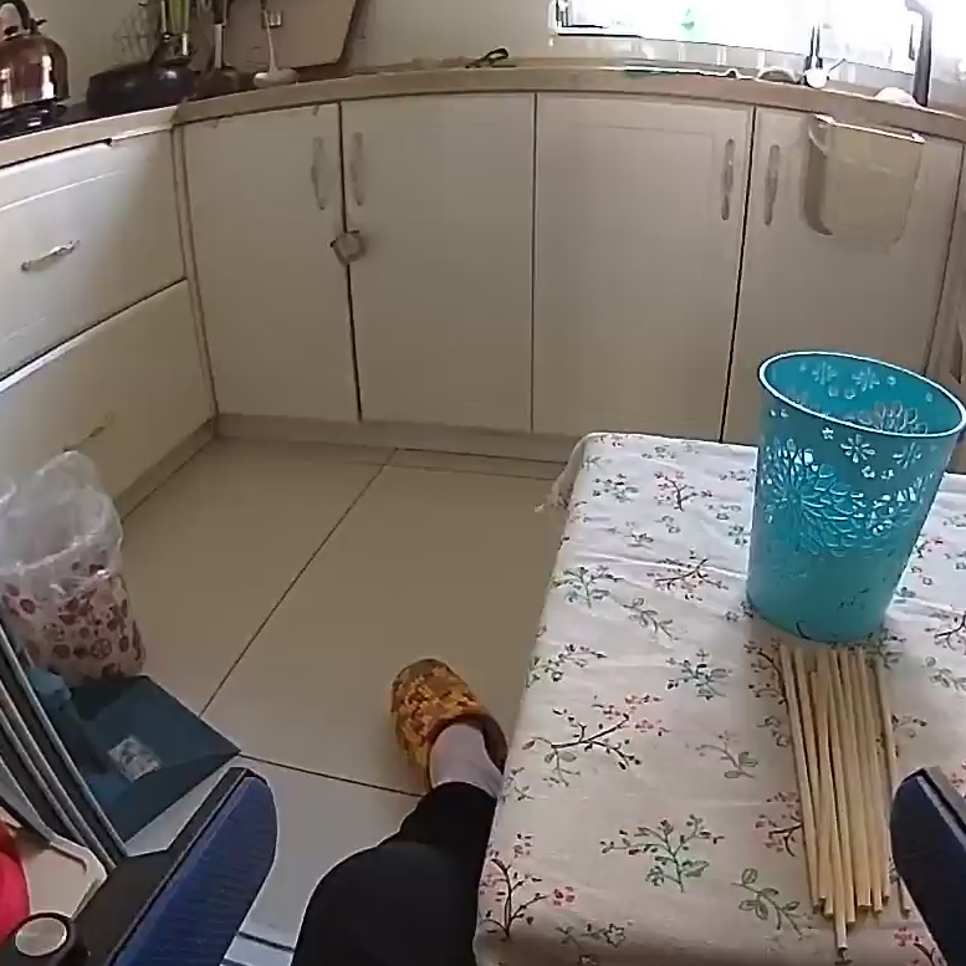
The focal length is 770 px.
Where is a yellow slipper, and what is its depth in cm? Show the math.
Position in the image: (429, 698)
Opposite edges: (407, 753), (477, 699)
Size in the image = √((477 - 407)² + (753 - 699)²) = 88 px
Real size ≈ 11.4 cm
Distance = focal length × real size / size in the image = 770 × 11.4 / 88 = 99.8 cm
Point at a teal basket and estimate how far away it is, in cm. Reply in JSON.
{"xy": [857, 445], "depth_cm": 39.6}
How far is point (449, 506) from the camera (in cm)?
142.2
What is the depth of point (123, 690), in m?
0.966
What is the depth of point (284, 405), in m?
1.546
